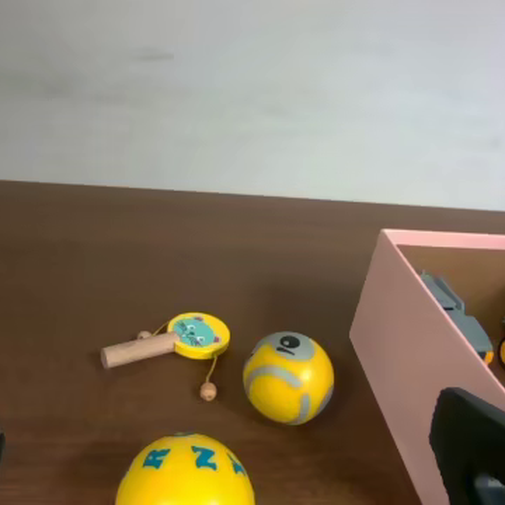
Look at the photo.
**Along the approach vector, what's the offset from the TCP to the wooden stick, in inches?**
7.5 inches

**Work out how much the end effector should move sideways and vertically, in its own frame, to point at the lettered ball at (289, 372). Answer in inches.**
Right by 1.7 inches, then down by 4.4 inches

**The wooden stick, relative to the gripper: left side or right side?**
Left

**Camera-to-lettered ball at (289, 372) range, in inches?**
10.7 inches

